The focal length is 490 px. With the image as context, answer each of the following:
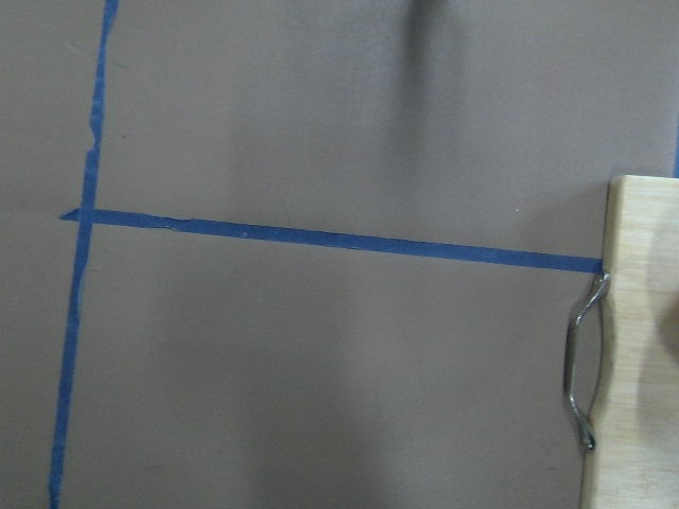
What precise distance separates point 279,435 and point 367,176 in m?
0.188

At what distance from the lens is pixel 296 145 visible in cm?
33.9

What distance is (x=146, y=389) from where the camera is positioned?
1.125ft

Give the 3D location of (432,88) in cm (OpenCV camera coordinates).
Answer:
(6.2, -11.2, 33.5)

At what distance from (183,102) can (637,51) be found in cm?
31.2

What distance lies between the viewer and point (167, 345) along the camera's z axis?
34.2cm

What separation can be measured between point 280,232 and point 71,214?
0.150m

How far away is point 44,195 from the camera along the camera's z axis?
13.72 inches

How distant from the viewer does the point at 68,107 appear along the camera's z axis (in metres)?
0.348

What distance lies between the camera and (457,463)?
0.332m

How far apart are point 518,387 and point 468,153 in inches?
6.38

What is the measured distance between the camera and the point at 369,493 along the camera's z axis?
33.5 cm

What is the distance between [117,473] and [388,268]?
23.8 cm

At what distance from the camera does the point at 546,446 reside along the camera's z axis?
329 mm

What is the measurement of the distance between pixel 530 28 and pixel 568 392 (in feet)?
0.813

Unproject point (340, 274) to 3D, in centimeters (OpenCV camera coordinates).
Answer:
(-0.1, 1.5, 33.7)

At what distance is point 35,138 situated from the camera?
0.349 m

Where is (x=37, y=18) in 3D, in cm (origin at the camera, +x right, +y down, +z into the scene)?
(-21.8, -16.8, 35.0)
